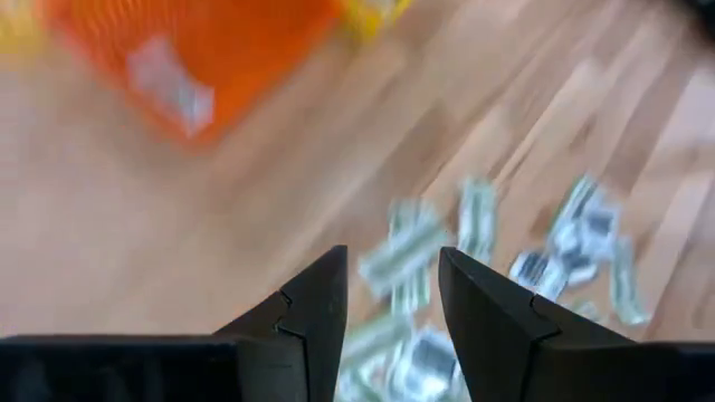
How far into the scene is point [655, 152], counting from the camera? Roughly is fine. 16 inches
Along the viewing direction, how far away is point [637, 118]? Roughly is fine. 16 inches
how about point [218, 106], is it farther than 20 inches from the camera nope
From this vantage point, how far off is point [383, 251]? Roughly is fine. 11 inches
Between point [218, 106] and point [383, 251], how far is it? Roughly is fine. 6 inches
